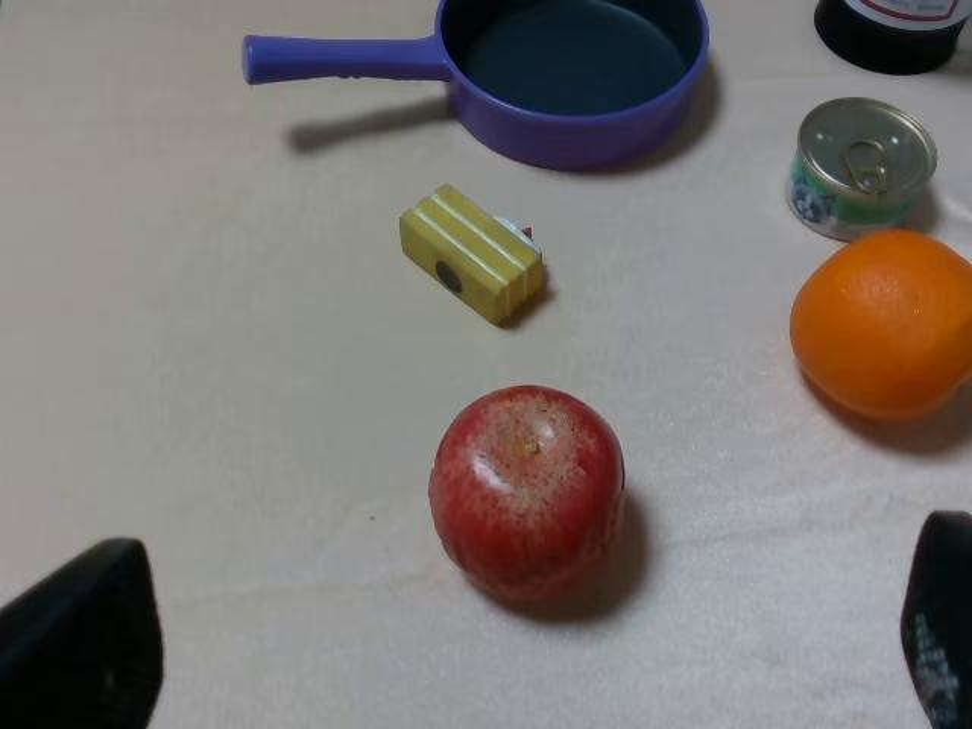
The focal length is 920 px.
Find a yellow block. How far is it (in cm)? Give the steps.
Location: (473, 252)
Opposite edges: (414, 206), (531, 298)
Size in the image = √((531 - 414)² + (298 - 206)²) = 149 px
Actual size ≈ 7.0 cm
Distance from the camera = focal length · actual size / size in the image = 920 · 7.0 / 149 = 43.2 cm
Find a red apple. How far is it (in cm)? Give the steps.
Location: (527, 492)
Opposite edges: (527, 386), (527, 605)
Size in the image = 605 - 386 = 219 px
Actual size ≈ 8.1 cm
Distance from the camera = focal length · actual size / size in the image = 920 · 8.1 / 219 = 34.0 cm
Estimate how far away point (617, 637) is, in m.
0.355
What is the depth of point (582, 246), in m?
0.455
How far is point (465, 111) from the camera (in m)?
0.482
